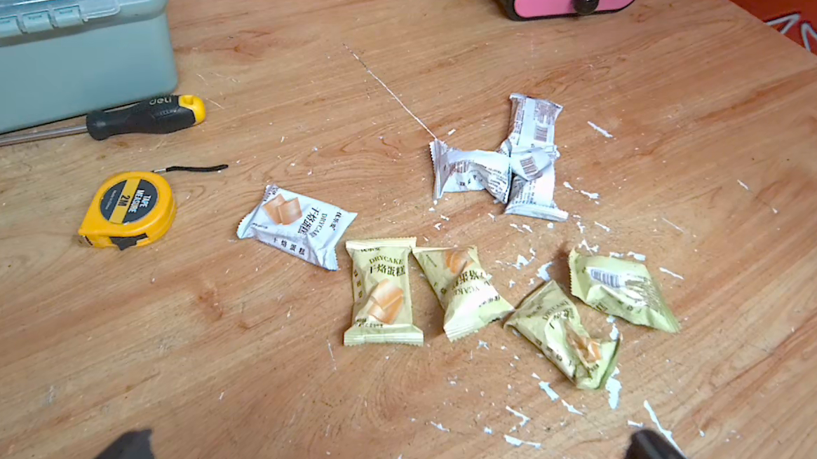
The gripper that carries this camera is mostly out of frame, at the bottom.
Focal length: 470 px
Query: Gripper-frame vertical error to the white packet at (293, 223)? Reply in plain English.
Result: It's 10.4 cm down in the gripper's frame.
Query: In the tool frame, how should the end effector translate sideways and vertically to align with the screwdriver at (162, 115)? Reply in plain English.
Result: You'd move 19.4 cm left and 4.9 cm down.
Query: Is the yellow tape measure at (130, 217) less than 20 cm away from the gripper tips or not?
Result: nope
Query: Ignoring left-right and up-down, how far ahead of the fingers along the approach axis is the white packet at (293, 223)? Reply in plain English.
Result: 25.4 cm.
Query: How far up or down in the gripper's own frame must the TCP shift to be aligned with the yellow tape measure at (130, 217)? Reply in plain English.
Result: Move the gripper 9.2 cm down.
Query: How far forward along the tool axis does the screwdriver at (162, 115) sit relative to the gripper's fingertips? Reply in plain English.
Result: 33.7 cm along the approach axis.
